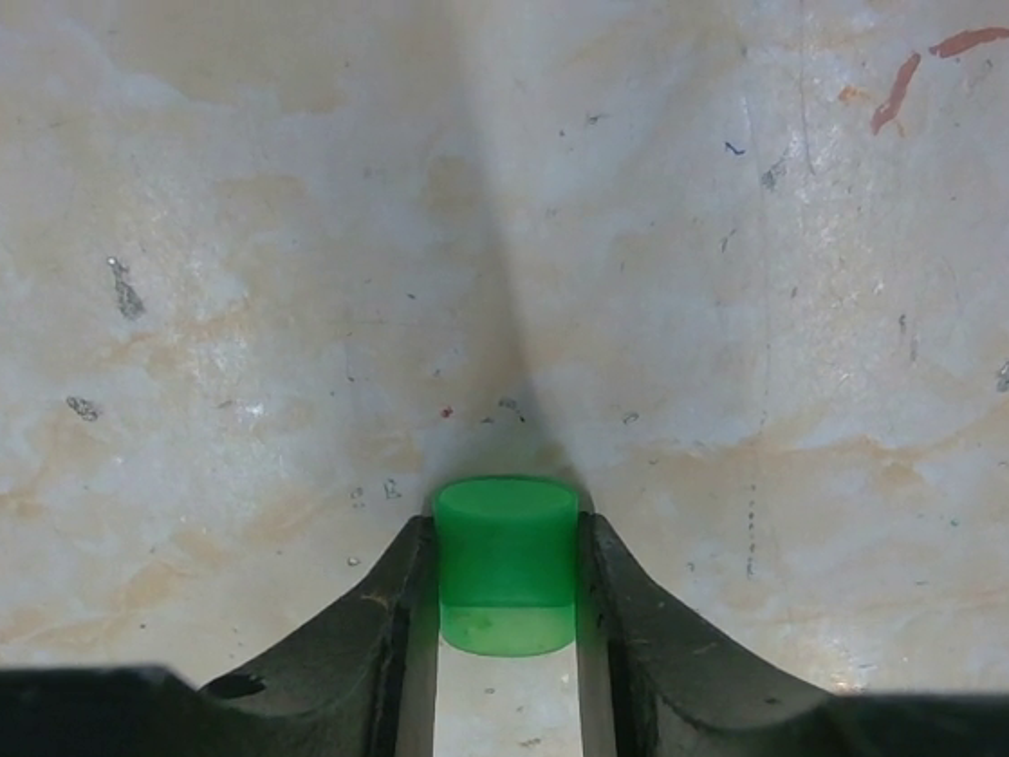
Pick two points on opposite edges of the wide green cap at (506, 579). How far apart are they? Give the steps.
Real size ≈ 3.3 cm
Opposite edges: (506, 476), (506, 656)
Apparent size = 656 − 476 = 180 px
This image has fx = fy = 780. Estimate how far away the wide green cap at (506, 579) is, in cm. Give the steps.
Distance from the camera = focal length × real size / apparent size = 780 × 3.3 / 180 = 14.3 cm
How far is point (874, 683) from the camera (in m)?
0.167
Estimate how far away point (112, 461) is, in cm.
14.7
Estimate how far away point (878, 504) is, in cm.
14.7
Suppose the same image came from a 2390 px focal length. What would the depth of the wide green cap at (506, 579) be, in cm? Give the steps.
Distance from the camera = focal length × real size / apparent size = 2390 × 3.3 / 180 = 43.8 cm
